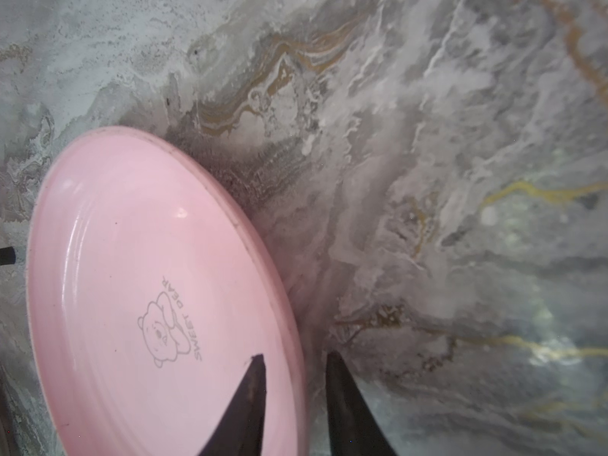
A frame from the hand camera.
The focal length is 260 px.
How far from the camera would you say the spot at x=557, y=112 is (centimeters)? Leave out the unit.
7.0
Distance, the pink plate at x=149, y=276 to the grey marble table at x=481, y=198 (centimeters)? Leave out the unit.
15.6
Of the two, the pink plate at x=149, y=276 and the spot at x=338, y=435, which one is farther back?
pink plate at x=149, y=276
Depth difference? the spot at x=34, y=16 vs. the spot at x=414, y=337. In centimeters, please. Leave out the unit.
9.0
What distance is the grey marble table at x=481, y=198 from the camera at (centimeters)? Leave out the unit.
7.8
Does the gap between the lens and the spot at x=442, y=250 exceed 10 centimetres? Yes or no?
no
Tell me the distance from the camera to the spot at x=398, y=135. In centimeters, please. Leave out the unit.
8.6
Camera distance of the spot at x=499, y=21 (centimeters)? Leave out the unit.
7.2
